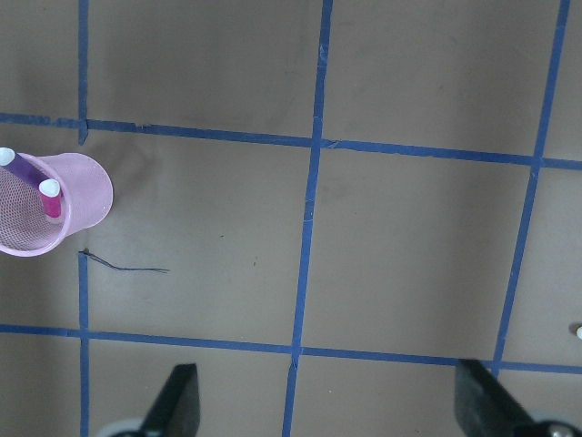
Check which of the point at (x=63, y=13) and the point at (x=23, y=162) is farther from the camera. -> My answer is the point at (x=63, y=13).
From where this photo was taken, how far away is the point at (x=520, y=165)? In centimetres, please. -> Somewhere near 45.4cm.
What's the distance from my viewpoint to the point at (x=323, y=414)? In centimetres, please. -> Maybe 51.1cm.
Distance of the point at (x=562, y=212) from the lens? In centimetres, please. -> Estimated at 46.4cm.
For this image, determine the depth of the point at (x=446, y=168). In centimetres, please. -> About 45.4cm.
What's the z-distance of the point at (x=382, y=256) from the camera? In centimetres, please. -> 47.3cm, roughly.
